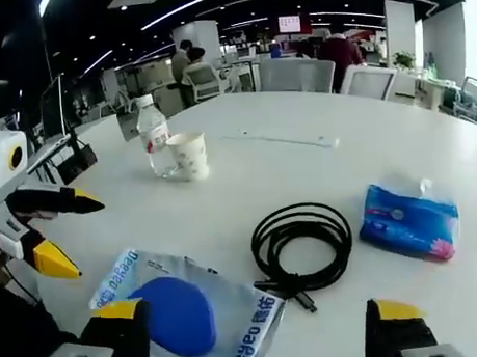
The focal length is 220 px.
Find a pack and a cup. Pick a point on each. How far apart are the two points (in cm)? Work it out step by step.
Pack: at (411, 222), depth ≈ 22.4 cm
Cup: at (189, 156), depth ≈ 37.9 cm
Difference in the image plane ≈ 33.0 cm
Depth difference = 37.9 - 22.4 = 15.5 cm
Distance = sqrt(difference in the image plane^2 + depth difference^2) = sqrt(33.0^2 + 15.5^2) = 36.5 cm
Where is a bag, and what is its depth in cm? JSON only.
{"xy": [187, 317], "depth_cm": 19.2}
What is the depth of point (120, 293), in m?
0.217
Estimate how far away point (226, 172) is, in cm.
42.4
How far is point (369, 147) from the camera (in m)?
0.438
